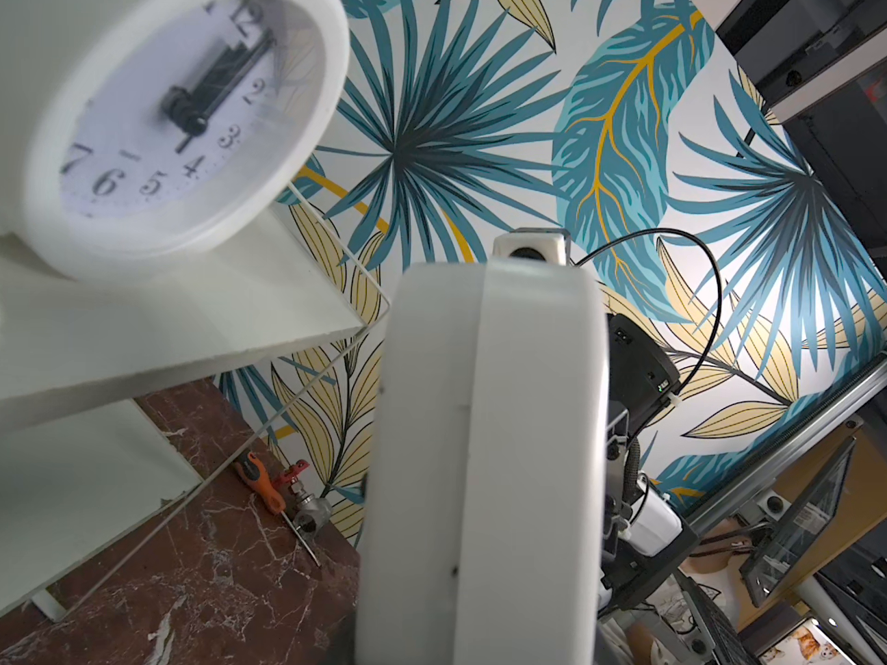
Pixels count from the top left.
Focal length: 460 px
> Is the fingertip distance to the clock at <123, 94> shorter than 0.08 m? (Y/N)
N
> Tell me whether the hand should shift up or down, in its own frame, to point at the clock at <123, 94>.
up
